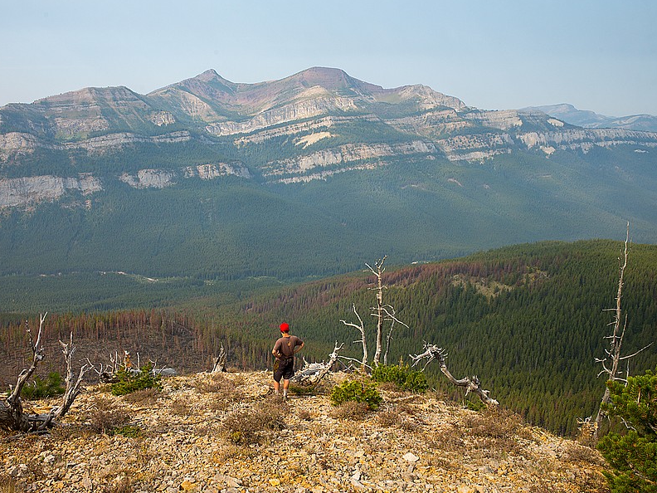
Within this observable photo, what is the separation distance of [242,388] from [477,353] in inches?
2680

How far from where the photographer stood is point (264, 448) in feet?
44.8

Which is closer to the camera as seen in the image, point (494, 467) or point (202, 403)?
point (494, 467)

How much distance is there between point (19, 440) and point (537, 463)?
49.7 ft

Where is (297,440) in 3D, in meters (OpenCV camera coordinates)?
(-1.07, 6.10, 14.40)

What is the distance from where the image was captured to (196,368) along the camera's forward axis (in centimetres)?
5385

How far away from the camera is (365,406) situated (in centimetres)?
1736

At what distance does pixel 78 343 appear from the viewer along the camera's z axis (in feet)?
173

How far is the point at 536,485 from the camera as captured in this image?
40.3 feet

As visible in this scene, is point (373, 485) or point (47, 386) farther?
point (47, 386)

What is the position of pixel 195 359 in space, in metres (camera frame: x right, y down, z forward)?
(-17.75, 14.83, 57.93)

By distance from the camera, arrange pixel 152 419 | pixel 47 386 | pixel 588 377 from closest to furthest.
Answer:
1. pixel 152 419
2. pixel 47 386
3. pixel 588 377

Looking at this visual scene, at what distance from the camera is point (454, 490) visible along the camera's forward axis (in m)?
11.9

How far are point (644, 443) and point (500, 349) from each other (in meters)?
74.8

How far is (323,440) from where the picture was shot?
14434 millimetres

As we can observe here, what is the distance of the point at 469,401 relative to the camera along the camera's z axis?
68.7ft

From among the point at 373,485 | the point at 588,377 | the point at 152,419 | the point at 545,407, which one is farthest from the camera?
the point at 588,377

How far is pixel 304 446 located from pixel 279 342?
4.34 metres

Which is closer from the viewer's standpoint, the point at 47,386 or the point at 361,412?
the point at 361,412

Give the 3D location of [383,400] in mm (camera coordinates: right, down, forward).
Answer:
(2163, 6328, 19085)

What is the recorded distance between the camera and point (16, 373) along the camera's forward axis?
4470 cm

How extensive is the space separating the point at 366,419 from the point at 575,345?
241 feet

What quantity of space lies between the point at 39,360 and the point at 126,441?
3751 mm
